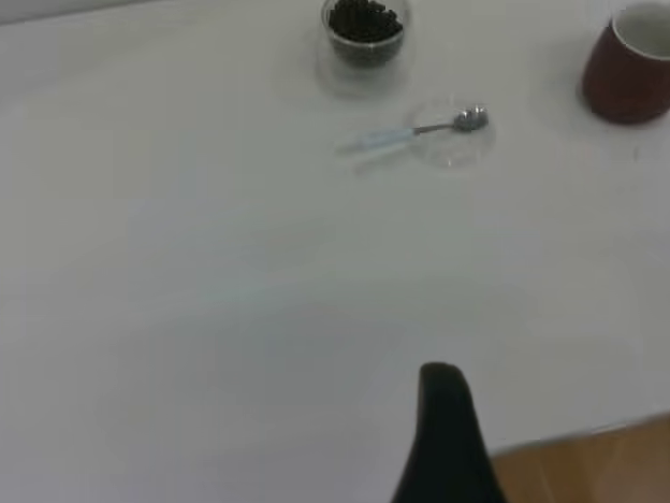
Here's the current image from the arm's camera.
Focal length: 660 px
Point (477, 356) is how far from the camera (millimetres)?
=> Around 536 mm.
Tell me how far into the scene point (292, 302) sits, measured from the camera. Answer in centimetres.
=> Around 56.3 cm.
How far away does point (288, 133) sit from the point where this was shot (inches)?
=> Around 25.6 in.
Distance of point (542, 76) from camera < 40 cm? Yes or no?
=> No.
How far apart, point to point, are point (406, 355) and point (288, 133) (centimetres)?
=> Around 25.4 cm.
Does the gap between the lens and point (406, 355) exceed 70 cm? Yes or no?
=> No.
